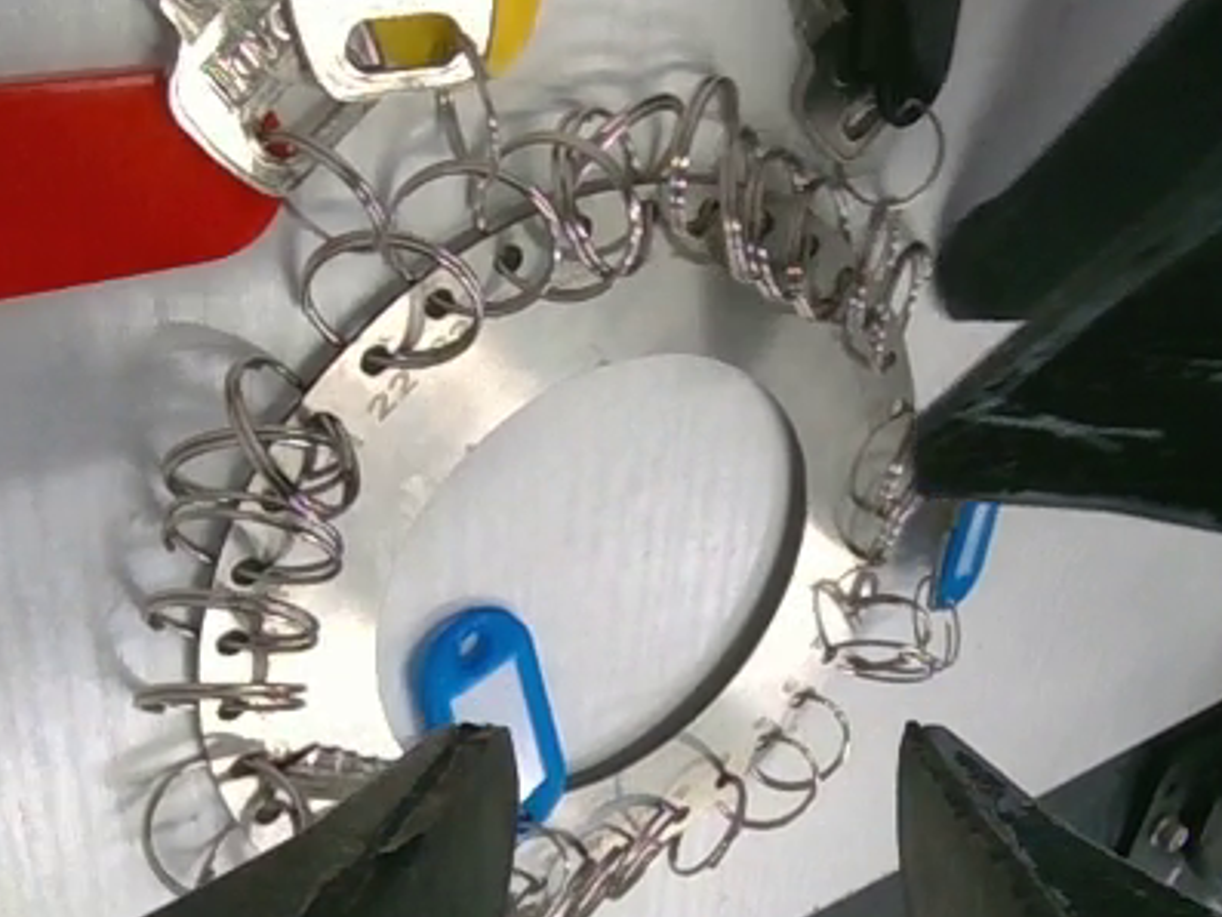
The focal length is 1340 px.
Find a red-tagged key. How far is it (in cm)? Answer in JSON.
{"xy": [10, 189], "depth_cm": 13.5}
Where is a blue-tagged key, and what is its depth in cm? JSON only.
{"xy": [481, 684], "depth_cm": 21.4}
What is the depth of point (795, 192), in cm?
20.9
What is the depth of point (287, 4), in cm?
14.7
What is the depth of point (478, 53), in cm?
16.3
